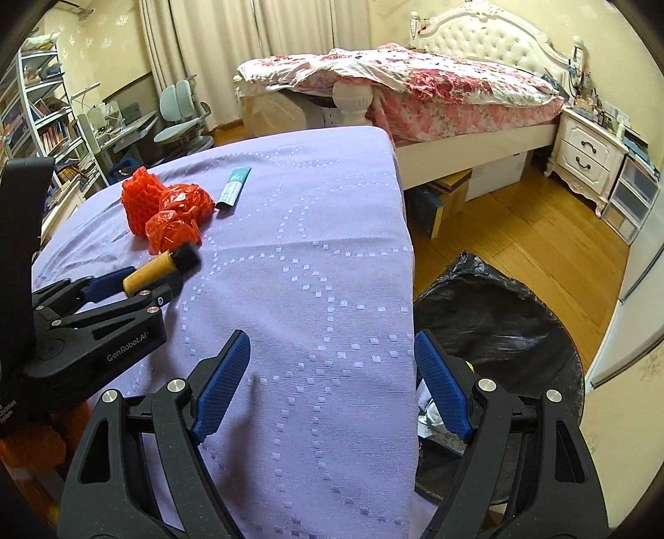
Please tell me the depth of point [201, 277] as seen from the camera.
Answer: 171 mm.
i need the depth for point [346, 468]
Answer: 84 mm.
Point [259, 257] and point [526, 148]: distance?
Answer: 1552 mm.
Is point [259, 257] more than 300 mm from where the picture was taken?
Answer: No.
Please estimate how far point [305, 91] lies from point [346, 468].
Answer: 779 mm.
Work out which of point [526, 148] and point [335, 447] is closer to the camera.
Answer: Point [335, 447].
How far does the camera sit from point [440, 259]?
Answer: 909 mm.
